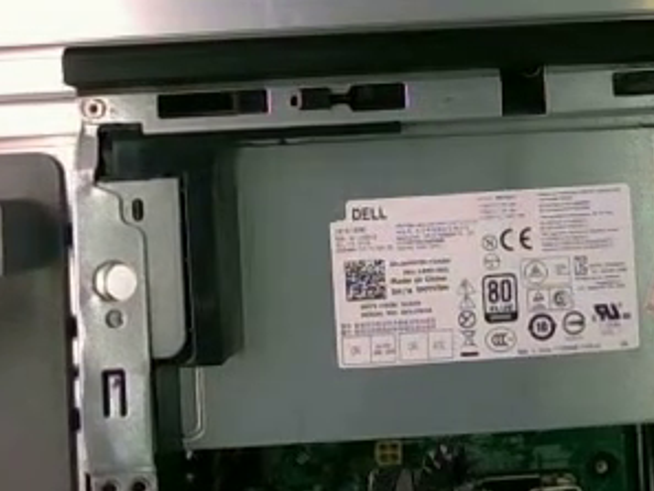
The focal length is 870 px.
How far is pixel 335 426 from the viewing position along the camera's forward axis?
226mm

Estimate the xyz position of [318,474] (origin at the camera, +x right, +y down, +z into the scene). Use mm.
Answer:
(-3, 93, 368)

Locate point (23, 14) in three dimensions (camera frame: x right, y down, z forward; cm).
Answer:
(-13.3, -10.1, 37.7)

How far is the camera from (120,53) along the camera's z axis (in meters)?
0.207

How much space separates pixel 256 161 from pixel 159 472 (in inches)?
3.10

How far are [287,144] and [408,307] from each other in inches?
2.02

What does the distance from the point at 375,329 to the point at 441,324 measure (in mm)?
17

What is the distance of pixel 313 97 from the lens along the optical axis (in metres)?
0.209

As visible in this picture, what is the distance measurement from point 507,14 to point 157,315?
0.762 ft

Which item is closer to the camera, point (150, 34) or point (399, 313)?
point (399, 313)

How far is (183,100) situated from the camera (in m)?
0.211

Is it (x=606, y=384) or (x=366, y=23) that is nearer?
(x=606, y=384)

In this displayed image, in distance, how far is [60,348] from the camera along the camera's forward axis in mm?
382

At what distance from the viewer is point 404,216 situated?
22.1 centimetres

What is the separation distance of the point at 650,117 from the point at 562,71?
2.8 centimetres

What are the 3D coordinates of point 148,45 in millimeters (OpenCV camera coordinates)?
(-43, -48, 208)

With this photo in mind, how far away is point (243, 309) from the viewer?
22.4cm

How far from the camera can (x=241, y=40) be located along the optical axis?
0.686 feet

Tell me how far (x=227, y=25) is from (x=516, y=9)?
12.7 centimetres

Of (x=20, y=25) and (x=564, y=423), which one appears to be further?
(x=20, y=25)

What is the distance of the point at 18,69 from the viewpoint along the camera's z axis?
0.378m
